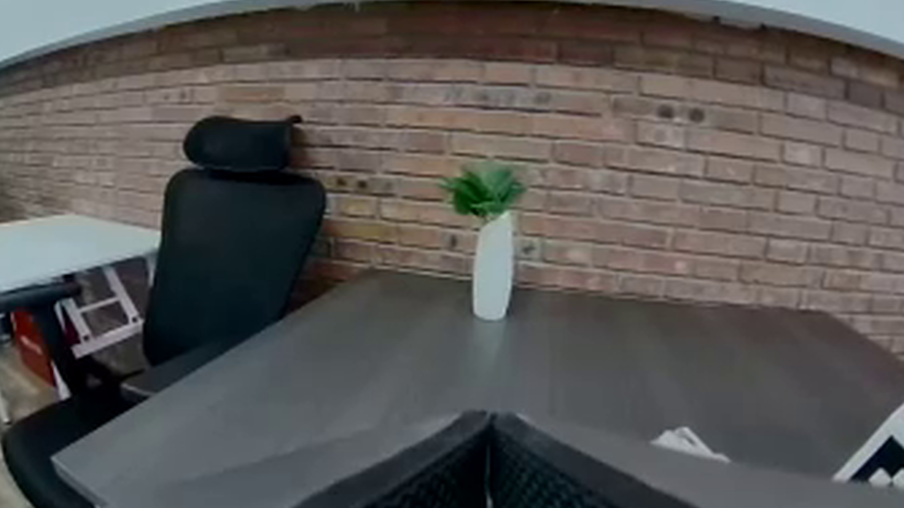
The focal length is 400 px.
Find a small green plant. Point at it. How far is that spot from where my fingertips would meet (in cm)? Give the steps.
Where the fingertips would meet: at (512, 402), depth ≈ 11.0 cm
Small green plant: at (480, 194), depth ≈ 71.3 cm
Ahead = object depth − fingertip depth = 71.3 − 11.0 = 60.3 cm
Right of the fingertips ≈ -1.6 cm
Down from the fingertips ≈ -9.1 cm
Total distance = √(ahead² + right² + down²) = √(60.3² + (-1.6)² + (-9.1)²) = 61.0 cm
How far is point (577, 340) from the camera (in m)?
0.696
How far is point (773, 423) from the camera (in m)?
0.444
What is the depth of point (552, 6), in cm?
88.7
